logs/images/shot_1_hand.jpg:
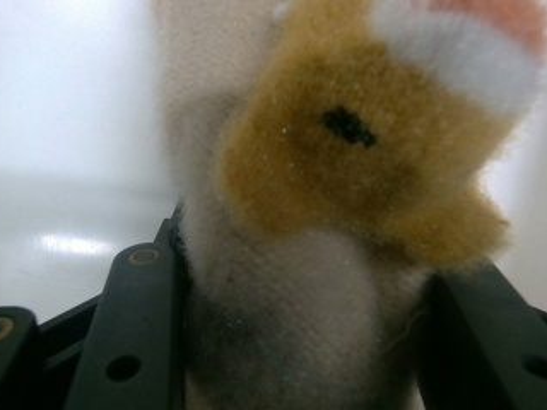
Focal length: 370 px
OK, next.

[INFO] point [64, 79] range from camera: 9.8 cm
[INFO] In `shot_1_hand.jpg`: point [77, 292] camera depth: 11.1 cm
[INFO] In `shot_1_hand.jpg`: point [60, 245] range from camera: 10.6 cm
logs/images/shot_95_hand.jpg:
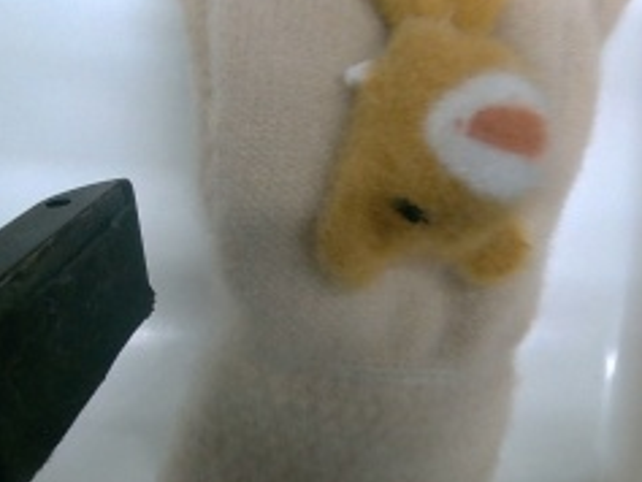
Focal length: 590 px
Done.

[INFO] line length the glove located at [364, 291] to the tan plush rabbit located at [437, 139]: 2.9 cm
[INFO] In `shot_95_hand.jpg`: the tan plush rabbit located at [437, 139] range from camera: 8.8 cm
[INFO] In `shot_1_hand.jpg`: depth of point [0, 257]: 10.3 cm
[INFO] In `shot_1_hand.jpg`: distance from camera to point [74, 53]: 9.7 cm
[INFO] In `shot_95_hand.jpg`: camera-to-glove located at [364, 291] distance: 10.2 cm
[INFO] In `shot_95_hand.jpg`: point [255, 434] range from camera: 10.7 cm
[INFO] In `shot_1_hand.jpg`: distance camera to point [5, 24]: 9.2 cm
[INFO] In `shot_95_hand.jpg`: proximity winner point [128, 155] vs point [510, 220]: point [510, 220]
